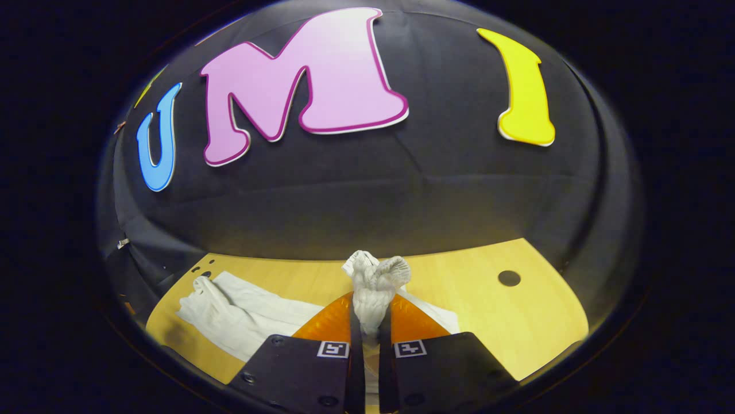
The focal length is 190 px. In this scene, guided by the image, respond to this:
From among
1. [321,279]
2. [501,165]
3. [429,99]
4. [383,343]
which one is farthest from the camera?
[321,279]

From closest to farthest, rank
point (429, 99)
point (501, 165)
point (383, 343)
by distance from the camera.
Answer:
point (383, 343) < point (429, 99) < point (501, 165)

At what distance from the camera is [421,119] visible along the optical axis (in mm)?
239

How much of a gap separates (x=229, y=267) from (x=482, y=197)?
685 millimetres

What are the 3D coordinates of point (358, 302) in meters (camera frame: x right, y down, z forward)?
(-0.007, 0.071, 0.113)

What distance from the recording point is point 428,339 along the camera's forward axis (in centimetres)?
6.3

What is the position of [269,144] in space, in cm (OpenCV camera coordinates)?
(-16.4, -12.5, 25.4)

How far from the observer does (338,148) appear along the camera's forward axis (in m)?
0.267

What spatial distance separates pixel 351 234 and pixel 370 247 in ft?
0.199

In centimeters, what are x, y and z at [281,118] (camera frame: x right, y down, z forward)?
(-13.4, -16.2, 22.5)

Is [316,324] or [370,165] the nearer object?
[316,324]

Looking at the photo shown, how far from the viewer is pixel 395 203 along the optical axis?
33.2 cm

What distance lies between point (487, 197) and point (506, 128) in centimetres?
16.7

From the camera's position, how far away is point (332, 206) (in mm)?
335

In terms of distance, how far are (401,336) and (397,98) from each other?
296 mm

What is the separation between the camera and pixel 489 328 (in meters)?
0.195

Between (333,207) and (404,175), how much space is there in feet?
0.469

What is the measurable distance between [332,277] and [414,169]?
0.992 feet

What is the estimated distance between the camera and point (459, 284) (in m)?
0.310

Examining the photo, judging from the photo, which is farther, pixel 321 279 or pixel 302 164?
pixel 321 279

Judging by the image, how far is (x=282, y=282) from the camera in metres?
0.362

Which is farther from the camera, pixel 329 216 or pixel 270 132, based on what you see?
pixel 329 216

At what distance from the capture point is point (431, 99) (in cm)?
21.8
